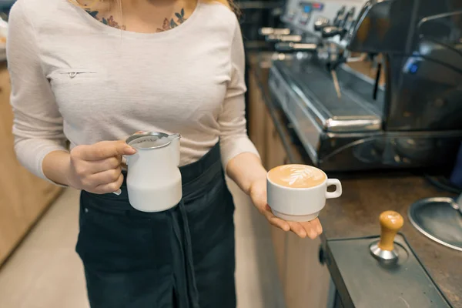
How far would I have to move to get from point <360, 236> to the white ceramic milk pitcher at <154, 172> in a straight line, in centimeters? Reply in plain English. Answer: The straight-line distance between point <360, 236> and the white ceramic milk pitcher at <154, 172> is 42.6cm.
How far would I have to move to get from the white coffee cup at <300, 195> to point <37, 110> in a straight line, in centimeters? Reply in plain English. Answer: The straight-line distance between the white coffee cup at <300, 195> and point <37, 110> is 49.9cm.
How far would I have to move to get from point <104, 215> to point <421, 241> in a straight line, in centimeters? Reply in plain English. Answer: The straight-line distance between point <104, 215> and point <421, 241> is 60.1cm.
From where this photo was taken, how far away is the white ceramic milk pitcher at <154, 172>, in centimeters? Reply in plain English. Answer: Measured from the camera, the white ceramic milk pitcher at <154, 172> is 81.5cm away.
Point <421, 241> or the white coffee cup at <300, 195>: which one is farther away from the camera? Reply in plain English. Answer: Of the pair point <421, 241> and the white coffee cup at <300, 195>, the one farther out is point <421, 241>.
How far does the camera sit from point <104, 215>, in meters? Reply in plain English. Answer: Looking through the camera, point <104, 215> is about 0.999m away.
